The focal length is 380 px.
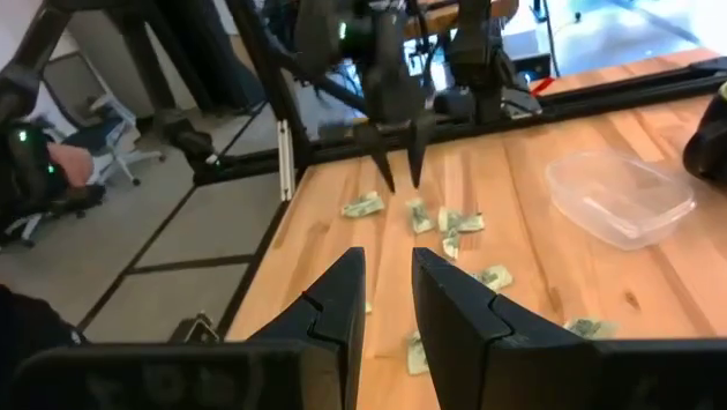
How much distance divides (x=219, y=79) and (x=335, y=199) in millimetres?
3704

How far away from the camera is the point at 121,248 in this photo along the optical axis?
2475 millimetres

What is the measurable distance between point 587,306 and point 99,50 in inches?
168.58

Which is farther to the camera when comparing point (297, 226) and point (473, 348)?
point (297, 226)

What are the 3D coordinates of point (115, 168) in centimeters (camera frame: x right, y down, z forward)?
(-242.3, -36.1, 361.9)

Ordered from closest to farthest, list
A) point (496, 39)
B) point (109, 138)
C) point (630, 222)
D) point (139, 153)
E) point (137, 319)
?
point (630, 222)
point (496, 39)
point (137, 319)
point (109, 138)
point (139, 153)

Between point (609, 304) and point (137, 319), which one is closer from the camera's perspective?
point (609, 304)

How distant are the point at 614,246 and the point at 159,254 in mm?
2422

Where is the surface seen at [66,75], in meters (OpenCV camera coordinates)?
(-2.578, -1.121, 3.189)

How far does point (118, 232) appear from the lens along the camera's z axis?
2684 mm

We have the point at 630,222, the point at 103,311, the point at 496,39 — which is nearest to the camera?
the point at 630,222

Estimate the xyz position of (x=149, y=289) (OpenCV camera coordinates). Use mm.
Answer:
(-1168, 460, 2025)

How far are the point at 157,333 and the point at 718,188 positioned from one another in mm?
1978

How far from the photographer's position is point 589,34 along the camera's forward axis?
311.1cm

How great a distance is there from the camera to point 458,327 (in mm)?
73

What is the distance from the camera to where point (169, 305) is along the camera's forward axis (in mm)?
1860

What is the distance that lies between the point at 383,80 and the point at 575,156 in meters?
0.322

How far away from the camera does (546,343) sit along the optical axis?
0.193 feet

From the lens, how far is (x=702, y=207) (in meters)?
0.416

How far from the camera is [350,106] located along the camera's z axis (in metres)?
0.703

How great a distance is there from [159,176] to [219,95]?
1100 millimetres

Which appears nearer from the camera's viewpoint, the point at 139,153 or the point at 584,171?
the point at 584,171

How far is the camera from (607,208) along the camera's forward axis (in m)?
0.448
